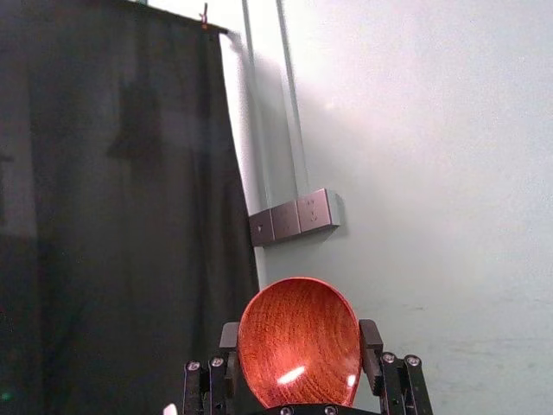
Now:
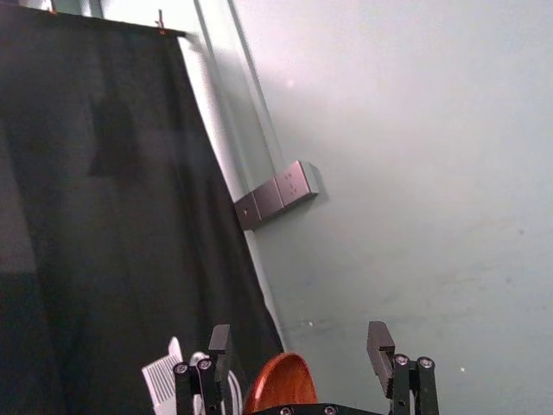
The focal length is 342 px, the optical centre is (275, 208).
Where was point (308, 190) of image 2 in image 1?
[330, 221]
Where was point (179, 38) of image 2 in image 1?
[220, 35]
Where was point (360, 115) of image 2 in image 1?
[398, 155]
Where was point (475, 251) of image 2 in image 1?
[499, 325]
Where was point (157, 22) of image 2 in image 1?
[201, 16]
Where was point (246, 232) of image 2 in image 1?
[257, 248]
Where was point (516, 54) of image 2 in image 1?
out of view
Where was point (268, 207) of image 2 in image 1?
[284, 228]
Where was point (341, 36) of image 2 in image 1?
[392, 68]
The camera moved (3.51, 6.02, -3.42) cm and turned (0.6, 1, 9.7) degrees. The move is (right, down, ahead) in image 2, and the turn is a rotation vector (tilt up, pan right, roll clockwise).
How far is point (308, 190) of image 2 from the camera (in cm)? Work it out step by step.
Match in image 1: (330, 221)
Lens distortion: small
Without the rotation = (330, 221) rotated by (-0.6, -1, -9.7) degrees = (326, 216)
Shift in y = 216 - 190 = 26 px
Pixels from centre = 216 - 208 = 8 px
Depth = (focal length × move down - pixels from centre × move ahead) / shift = (342 × 6.02 - 8 × (-3.42)) / 26 = (2058.84 - (-27.36)) / 26 = 2086.2 / 26 = 80.2 cm
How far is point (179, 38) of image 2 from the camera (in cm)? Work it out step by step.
Match in image 1: (220, 35)
Lens distortion: small
Without the rotation = (220, 35) rotated by (-0.6, -1, -9.7) degrees = (186, 51)
Shift in y = 51 - 38 = 13 px
Pixels from centre = 51 - 208 = -157 px
Depth = (focal length × move down - pixels from centre × move ahead) / shift = (342 × 6.02 - (-157) × (-3.42)) / 13 = (2058.84 - 536.94) / 13 = 1521.9 / 13 = 117.1 cm
